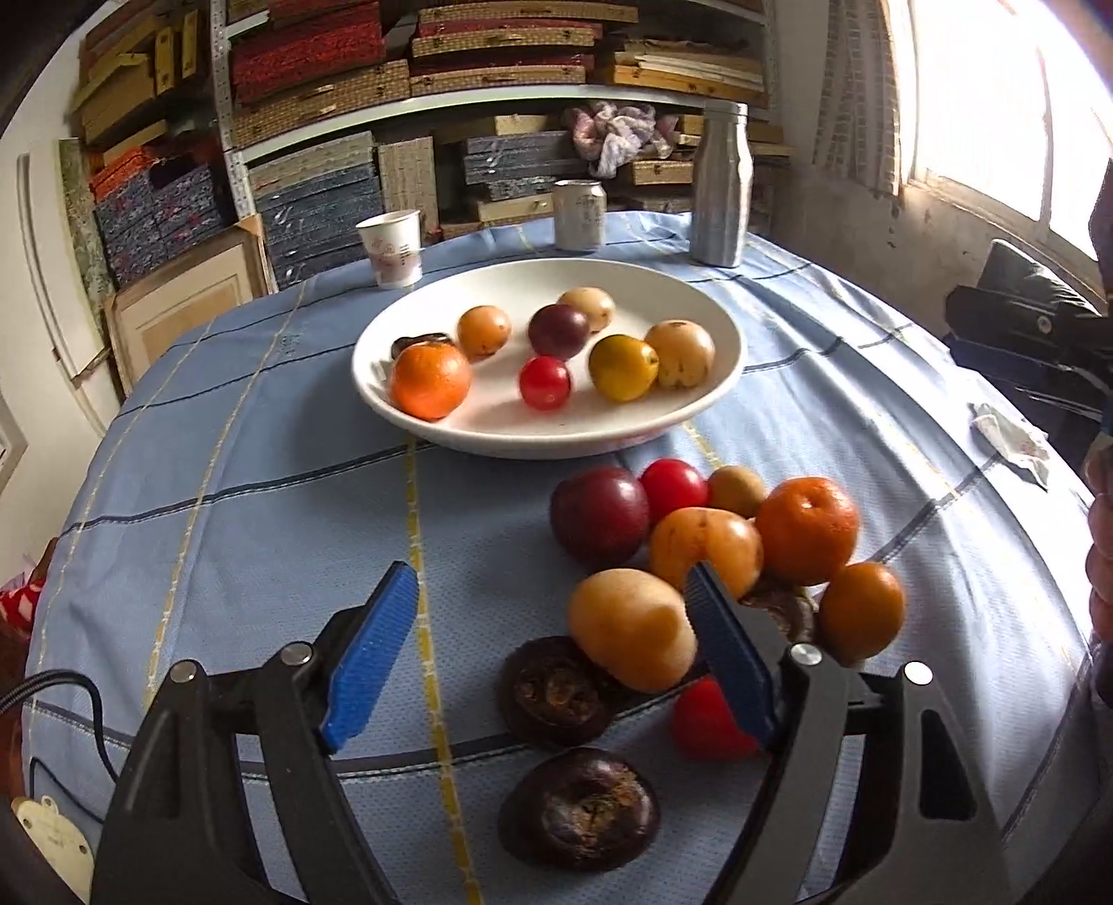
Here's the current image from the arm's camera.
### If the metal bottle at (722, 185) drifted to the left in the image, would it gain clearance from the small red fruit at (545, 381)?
No.

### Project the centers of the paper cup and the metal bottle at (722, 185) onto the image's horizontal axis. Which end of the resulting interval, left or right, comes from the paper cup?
Left.

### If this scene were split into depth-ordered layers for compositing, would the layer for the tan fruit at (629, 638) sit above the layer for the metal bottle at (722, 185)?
Yes.

